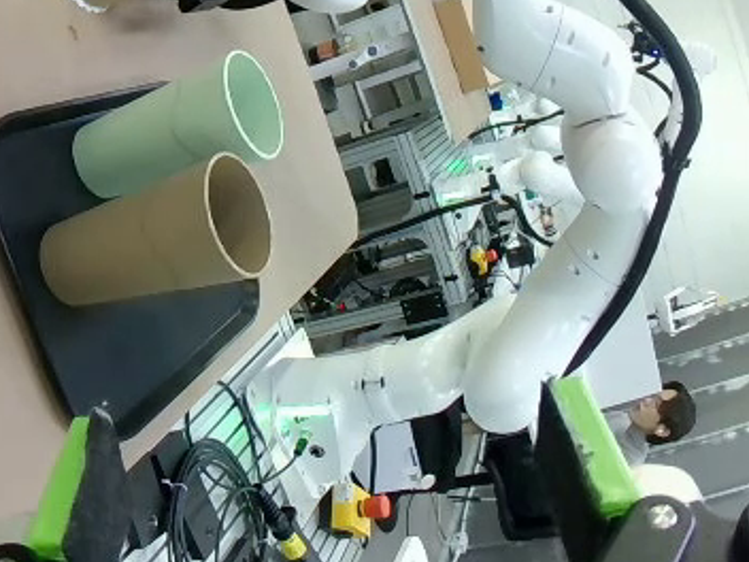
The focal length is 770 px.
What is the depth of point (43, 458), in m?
0.51
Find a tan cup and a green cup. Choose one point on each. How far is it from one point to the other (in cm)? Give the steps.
Tan cup: at (198, 228), depth ≈ 48.4 cm
Green cup: at (213, 111), depth ≈ 55.7 cm
Offset across the image ≈ 8.1 cm
Depth offset = 55.7 − 48.4 = 7.3 cm
Distance = √(offset across the image² + depth offset²) = √(8.1² + 7.3²) = 10.9 cm
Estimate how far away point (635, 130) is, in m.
0.76
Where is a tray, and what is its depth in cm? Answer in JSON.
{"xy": [122, 356], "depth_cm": 61.4}
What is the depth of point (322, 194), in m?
1.10
